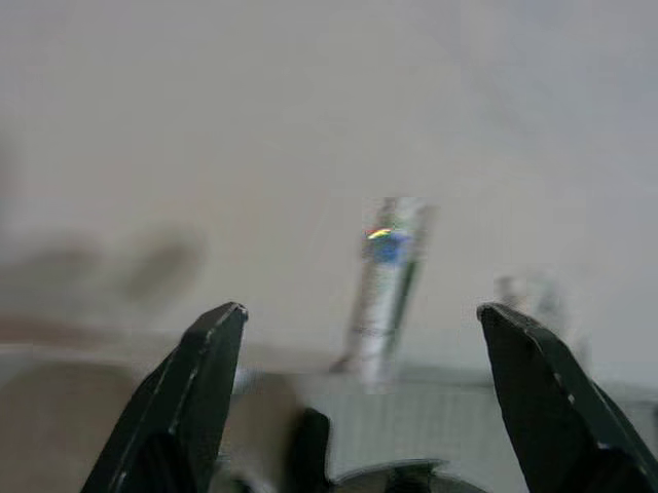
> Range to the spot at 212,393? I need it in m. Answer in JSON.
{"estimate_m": 0.085}
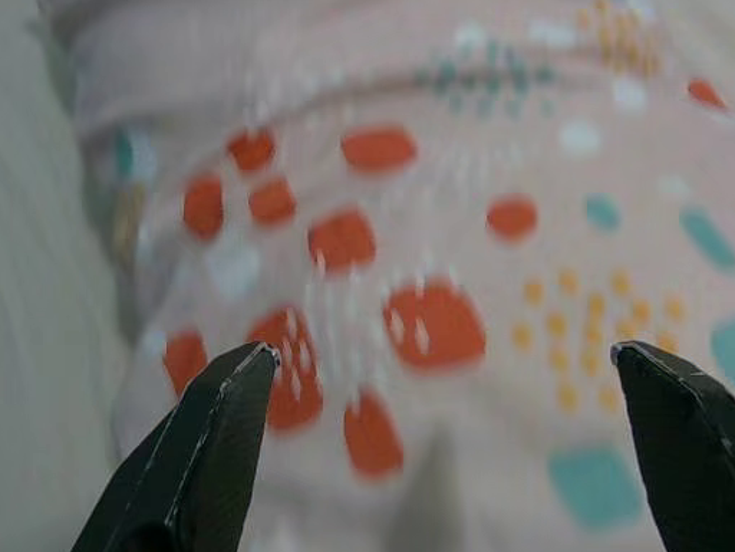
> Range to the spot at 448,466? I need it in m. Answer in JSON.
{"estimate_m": 0.174}
